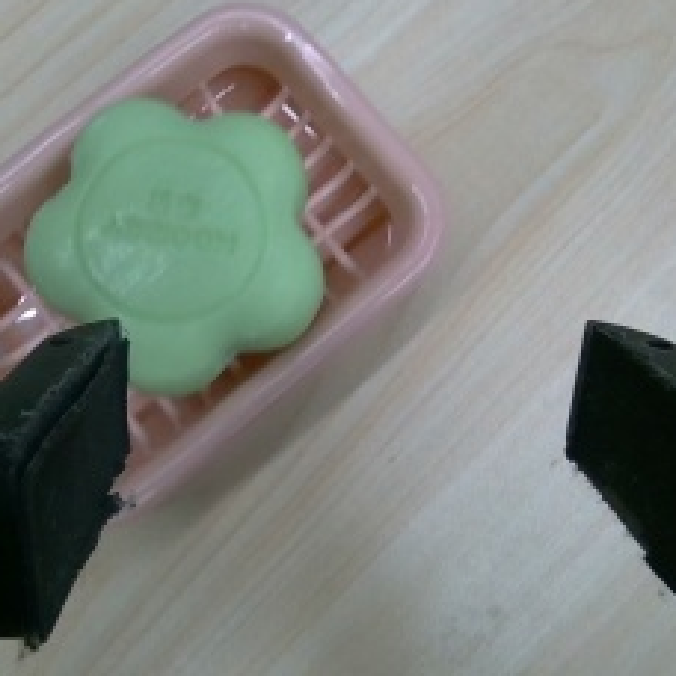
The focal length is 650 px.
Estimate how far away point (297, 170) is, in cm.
14.1
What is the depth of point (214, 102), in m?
0.174
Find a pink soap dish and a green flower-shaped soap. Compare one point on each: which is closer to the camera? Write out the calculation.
Pink soap dish: at (244, 60), depth ≈ 16.6 cm
Green flower-shaped soap: at (170, 247), depth ≈ 13.3 cm
Depths: 13.3 < 16.6
Closer: green flower-shaped soap
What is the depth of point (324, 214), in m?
0.175
